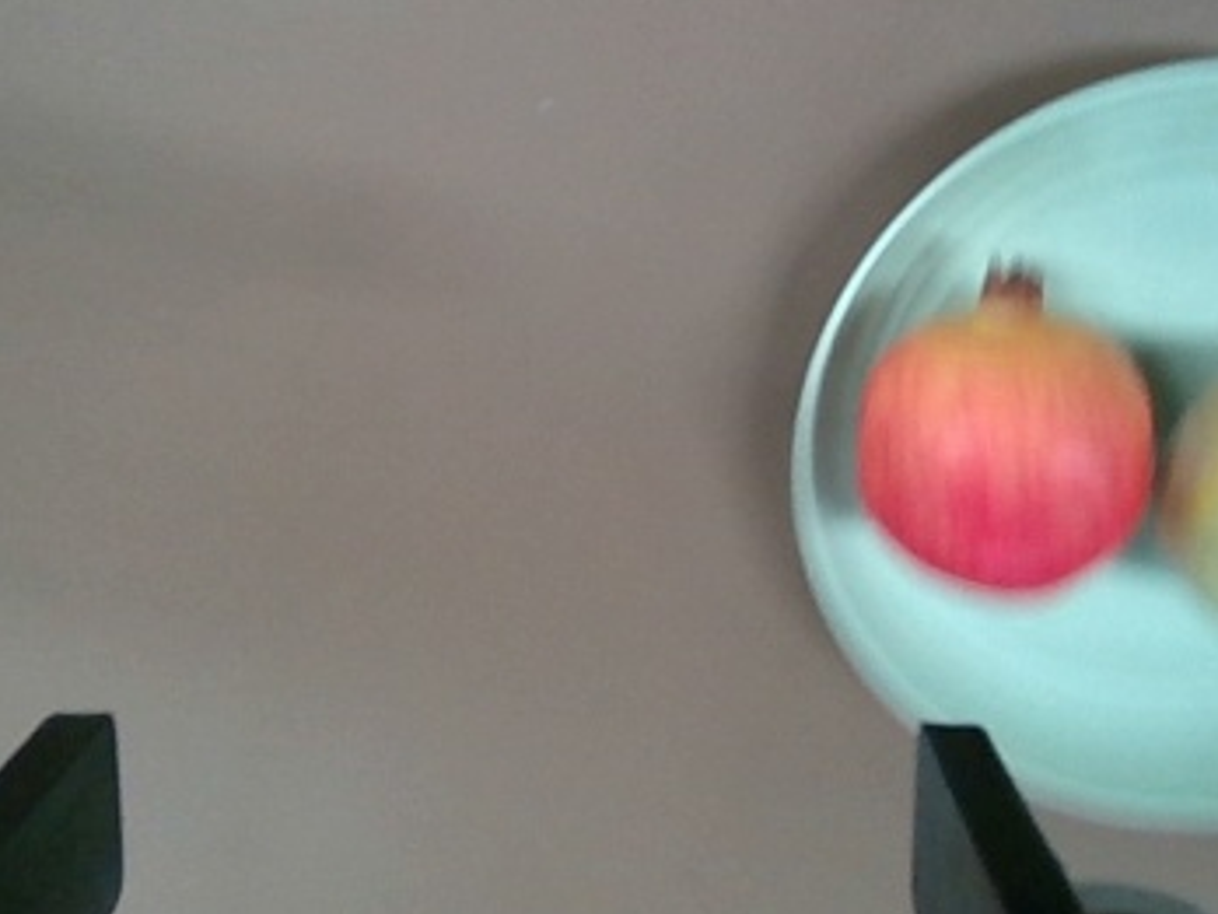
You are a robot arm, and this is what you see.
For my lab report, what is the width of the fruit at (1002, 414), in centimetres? 7.3 cm
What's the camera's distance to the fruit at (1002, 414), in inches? 12.9 in
